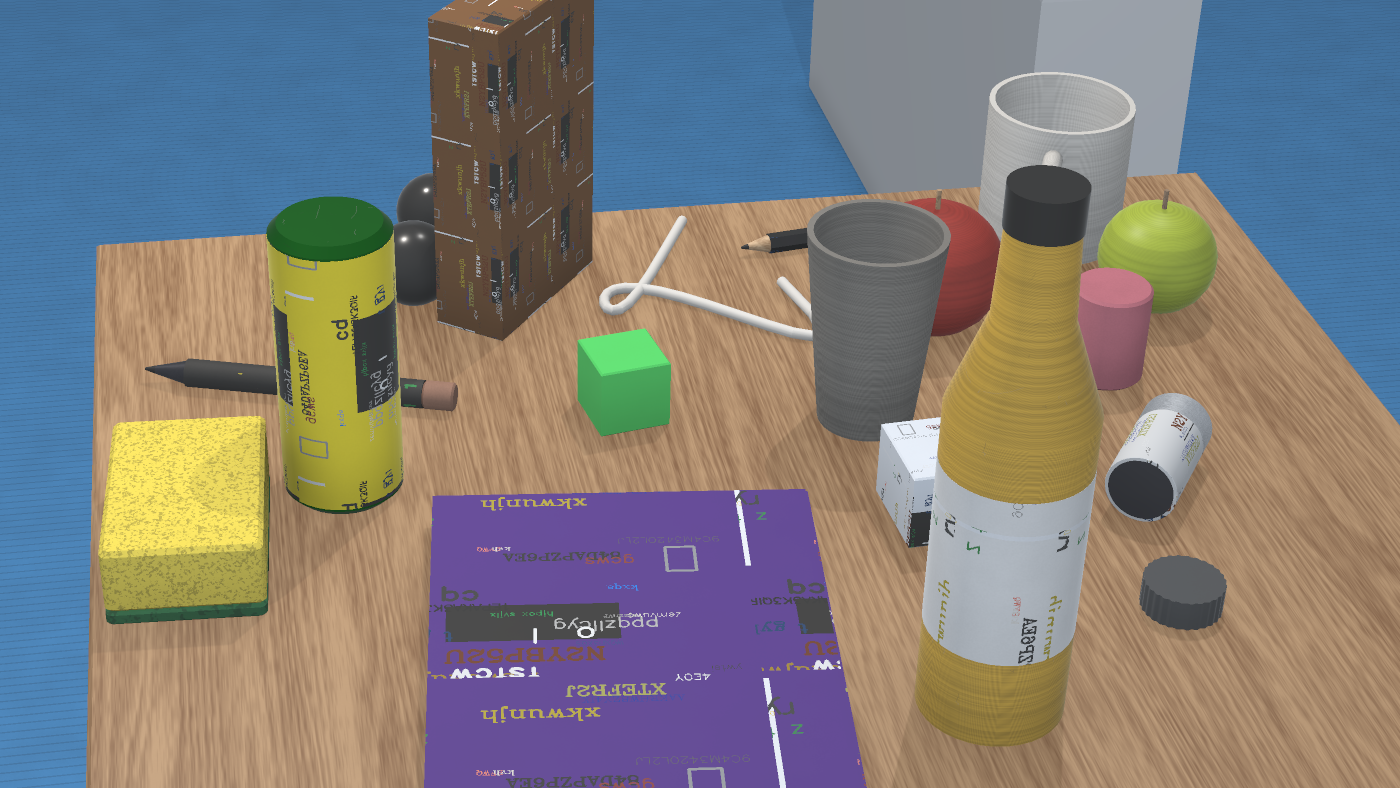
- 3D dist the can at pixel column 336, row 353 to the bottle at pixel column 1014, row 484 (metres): 0.31
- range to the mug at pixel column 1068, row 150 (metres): 1.26
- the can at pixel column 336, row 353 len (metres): 0.14
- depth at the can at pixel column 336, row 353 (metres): 1.04
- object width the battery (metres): 0.03
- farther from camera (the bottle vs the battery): battery
